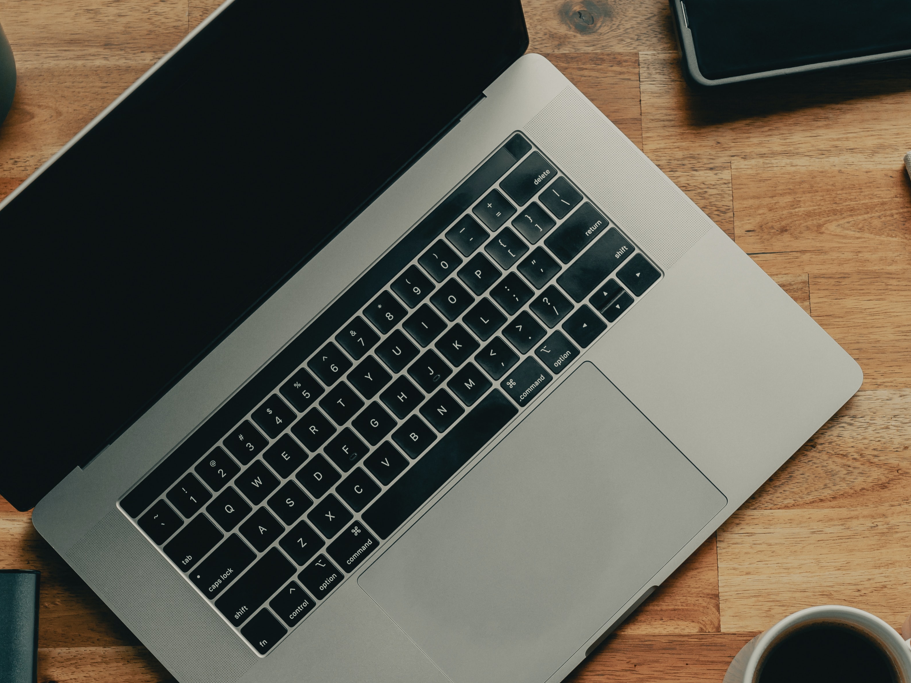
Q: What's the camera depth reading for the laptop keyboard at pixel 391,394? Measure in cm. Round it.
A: 63 cm
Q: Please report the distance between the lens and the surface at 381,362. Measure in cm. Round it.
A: 63 cm
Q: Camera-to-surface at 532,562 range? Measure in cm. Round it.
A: 62 cm
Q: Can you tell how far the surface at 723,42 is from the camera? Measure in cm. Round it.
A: 68 cm
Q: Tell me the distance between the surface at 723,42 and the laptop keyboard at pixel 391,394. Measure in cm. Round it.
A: 26 cm
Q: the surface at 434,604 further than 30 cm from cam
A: yes
